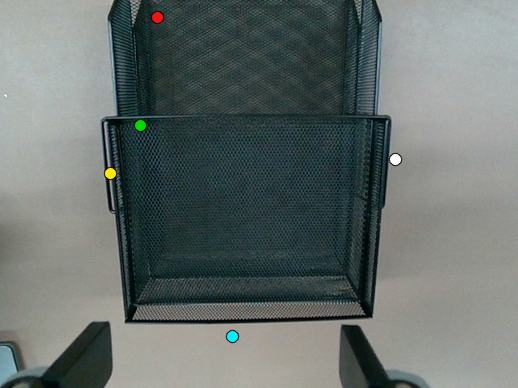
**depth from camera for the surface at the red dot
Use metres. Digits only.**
0.45

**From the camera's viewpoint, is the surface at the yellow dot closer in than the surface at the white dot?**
Yes.

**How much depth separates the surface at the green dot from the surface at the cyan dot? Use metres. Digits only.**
0.21

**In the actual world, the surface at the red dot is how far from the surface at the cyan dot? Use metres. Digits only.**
0.43

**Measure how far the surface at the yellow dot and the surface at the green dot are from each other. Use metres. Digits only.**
0.05

